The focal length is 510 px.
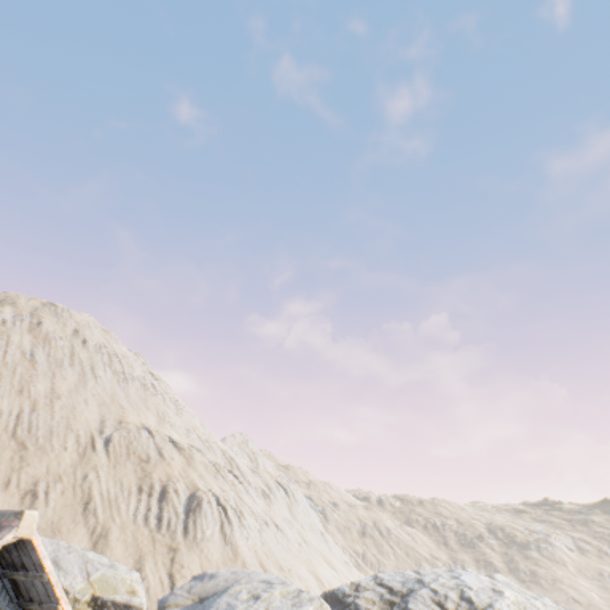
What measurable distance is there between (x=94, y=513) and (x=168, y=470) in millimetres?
12850

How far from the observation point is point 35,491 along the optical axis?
160 ft

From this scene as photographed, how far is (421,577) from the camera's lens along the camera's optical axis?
32028 mm

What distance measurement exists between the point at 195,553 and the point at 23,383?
33719mm

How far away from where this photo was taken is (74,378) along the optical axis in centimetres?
7406

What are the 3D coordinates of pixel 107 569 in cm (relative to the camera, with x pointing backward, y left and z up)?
(-2885, 1124, -1523)

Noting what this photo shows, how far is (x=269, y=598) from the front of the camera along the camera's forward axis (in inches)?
1057

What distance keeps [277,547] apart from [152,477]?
16785mm

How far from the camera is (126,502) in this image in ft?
172

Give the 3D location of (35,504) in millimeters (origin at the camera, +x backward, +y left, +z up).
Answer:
(-47283, 24917, -18696)

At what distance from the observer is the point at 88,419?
66.3m

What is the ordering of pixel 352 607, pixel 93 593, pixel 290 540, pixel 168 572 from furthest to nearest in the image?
pixel 290 540 > pixel 168 572 > pixel 352 607 > pixel 93 593

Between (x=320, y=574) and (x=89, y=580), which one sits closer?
(x=89, y=580)

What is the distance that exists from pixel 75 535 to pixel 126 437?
65.4 ft

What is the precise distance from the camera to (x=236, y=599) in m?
26.4

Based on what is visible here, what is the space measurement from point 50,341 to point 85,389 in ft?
37.4

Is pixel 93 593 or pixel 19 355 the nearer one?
pixel 93 593

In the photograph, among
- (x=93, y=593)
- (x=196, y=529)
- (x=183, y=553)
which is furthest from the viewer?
(x=196, y=529)

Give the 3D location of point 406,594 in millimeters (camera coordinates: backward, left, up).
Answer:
(-29101, -6007, -17104)

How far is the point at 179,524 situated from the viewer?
168ft

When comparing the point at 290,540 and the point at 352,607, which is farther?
the point at 290,540

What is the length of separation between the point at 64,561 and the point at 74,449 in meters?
34.1

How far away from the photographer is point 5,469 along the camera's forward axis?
50579 mm
